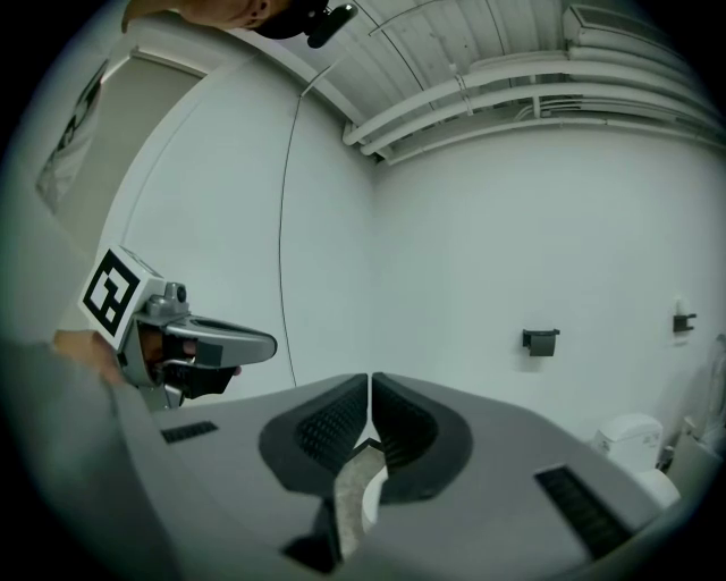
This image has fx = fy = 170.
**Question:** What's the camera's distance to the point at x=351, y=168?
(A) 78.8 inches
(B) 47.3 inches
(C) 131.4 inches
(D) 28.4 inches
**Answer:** B

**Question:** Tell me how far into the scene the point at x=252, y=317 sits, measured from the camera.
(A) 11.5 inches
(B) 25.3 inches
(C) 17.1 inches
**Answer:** B

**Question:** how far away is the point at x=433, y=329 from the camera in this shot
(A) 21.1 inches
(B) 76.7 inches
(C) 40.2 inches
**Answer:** C

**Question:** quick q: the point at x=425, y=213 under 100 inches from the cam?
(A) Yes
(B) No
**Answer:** A

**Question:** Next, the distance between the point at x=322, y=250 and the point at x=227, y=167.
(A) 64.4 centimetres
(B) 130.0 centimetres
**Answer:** A

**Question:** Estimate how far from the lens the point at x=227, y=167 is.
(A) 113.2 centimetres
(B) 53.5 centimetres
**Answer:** B

